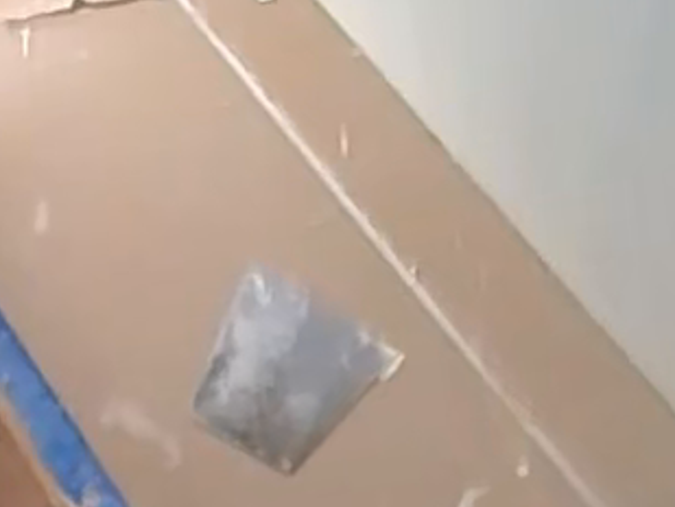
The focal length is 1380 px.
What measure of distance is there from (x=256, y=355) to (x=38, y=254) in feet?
0.526

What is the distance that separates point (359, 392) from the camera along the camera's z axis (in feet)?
2.806

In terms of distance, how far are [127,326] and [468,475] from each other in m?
0.235

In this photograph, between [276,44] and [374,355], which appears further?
[276,44]

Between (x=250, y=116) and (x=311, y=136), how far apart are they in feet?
0.144

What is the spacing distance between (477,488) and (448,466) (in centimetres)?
2.2

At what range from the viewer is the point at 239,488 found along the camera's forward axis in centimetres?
84.5

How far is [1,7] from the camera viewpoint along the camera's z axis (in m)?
0.997

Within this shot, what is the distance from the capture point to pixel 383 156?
0.934 metres

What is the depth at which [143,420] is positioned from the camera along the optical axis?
0.862 metres

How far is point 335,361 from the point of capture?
86.3 centimetres

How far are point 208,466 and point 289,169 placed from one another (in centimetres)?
20.4

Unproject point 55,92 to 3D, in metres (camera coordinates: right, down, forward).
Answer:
(-0.194, -0.111, 0.955)

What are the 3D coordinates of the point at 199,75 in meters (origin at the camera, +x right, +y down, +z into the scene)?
(-0.095, -0.124, 0.955)

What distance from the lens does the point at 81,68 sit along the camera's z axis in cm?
96.2

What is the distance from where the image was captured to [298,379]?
0.862 meters

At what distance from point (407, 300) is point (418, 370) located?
0.147ft

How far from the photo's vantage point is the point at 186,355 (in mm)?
874

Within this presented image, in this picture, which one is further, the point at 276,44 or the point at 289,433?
the point at 276,44

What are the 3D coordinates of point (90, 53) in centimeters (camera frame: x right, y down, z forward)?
(-17.3, -14.0, 96.8)
